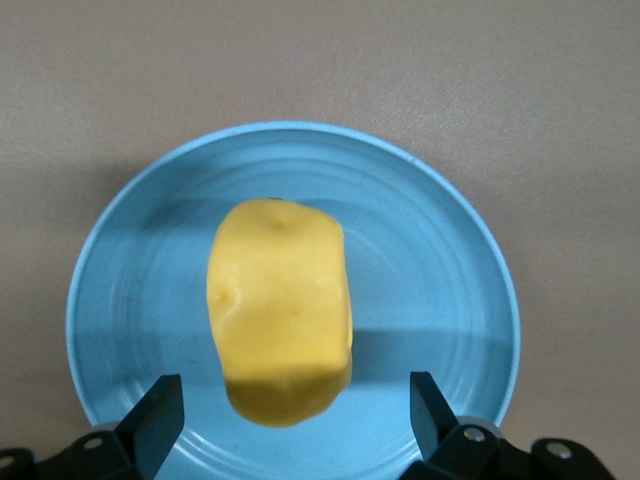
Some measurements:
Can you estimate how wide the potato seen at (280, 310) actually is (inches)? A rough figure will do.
2

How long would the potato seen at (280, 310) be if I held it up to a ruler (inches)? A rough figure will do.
3

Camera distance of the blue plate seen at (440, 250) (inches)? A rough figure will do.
7

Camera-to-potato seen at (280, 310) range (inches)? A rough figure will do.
5

